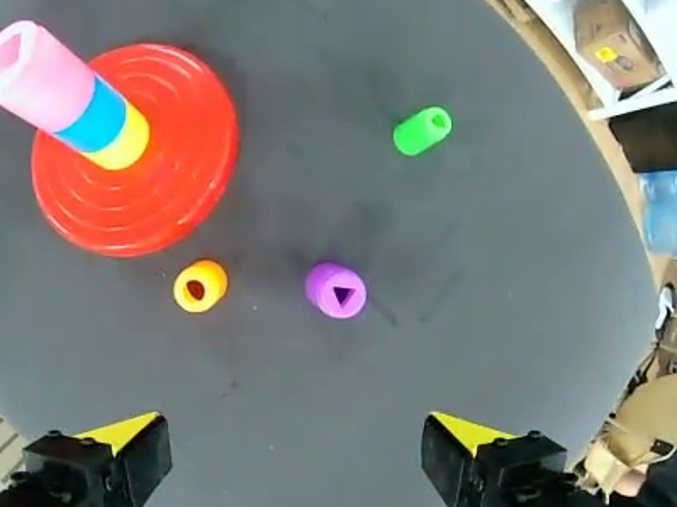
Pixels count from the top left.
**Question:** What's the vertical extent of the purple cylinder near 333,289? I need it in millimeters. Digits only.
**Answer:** 53

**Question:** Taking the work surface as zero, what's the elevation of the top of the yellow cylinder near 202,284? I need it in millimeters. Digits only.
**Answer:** 54

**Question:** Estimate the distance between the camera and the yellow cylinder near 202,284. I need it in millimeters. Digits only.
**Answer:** 228

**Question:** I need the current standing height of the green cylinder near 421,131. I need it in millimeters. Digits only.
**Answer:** 53

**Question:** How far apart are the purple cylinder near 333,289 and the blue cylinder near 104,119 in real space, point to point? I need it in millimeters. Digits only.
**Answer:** 170

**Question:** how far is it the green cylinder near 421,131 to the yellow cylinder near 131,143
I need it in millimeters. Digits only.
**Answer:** 200

